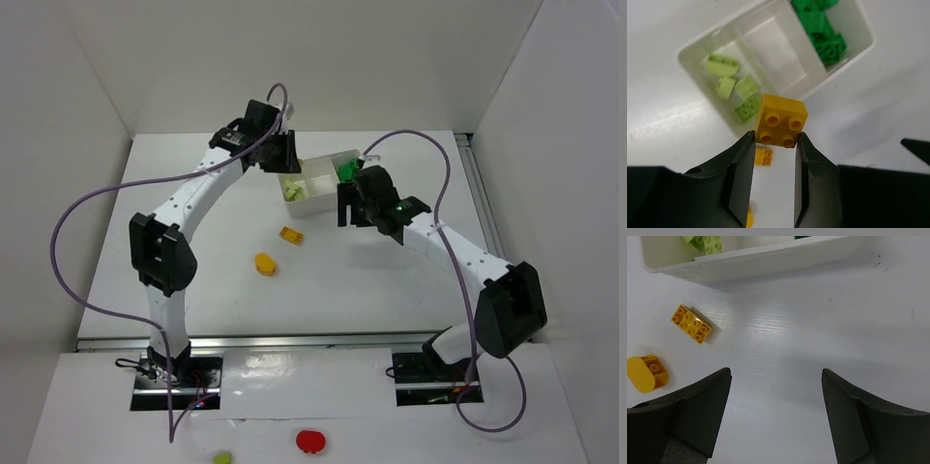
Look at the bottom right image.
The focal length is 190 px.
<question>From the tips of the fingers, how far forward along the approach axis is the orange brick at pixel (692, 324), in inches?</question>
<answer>Roughly 5.2 in.</answer>
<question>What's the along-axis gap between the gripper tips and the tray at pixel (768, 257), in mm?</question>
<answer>135 mm more.</answer>
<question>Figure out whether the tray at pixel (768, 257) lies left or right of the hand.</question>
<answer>Left, judging by the image.</answer>
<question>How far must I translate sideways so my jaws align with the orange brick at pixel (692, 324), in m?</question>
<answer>It comes to 0.136 m to the left.</answer>
